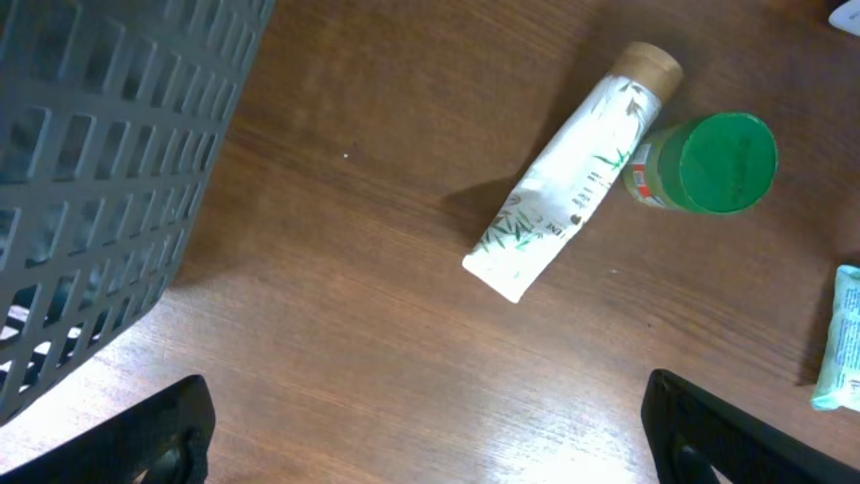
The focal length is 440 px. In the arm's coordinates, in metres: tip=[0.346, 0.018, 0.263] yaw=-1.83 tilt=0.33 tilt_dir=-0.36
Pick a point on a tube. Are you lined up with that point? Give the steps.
Tube: at (562, 187)
Where the gripper would land: (417, 241)
Gap right in the image ≈ 0.110 m
Gap up in the image ≈ 0.046 m
Image right, in the arm's axes = (cos(yaw), sin(yaw)) = (cos(-1.83), sin(-1.83)) = (-0.256, -0.967)
Image up, in the arm's axes = (-sin(yaw), cos(yaw)) = (0.967, -0.256)
Move = gap right · image right + gap up · image up = 0.110 · (-0.256, -0.967) + 0.046 · (0.967, -0.256) = (0.016, -0.118) m
Goal = tip + move = (0.346, 0.018) + (0.016, -0.118) = (0.362, -0.100) m
Distance to move = √(0.016² + (-0.118)²) = 0.119 m
Lined up (within 0.02 m)? 0.119 ≥ 0.02, so no
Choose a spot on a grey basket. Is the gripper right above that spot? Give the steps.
Grey basket: at (124, 71)
Where the gripper would land: (417, 241)
Gap right in the image ≈ -0.123 m
Gap up in the image ≈ 0.092 m
Image right, in the arm's axes = (cos(yaw), sin(yaw)) = (cos(-1.83), sin(-1.83)) = (-0.256, -0.967)
Image up, in the arm's axes = (-sin(yaw), cos(yaw)) = (0.967, -0.256)
Move = gap right · image right + gap up · image up = -0.123 · (-0.256, -0.967) + 0.092 · (0.967, -0.256) = (0.120, 0.095) m
Goal = tip + move = (0.346, 0.018) + (0.120, 0.095) = (0.466, 0.113) m
Distance to move = √(0.120² + 0.095²) = 0.153 m
Lined up (within 0.02 m)? 0.153 ≥ 0.02, so no
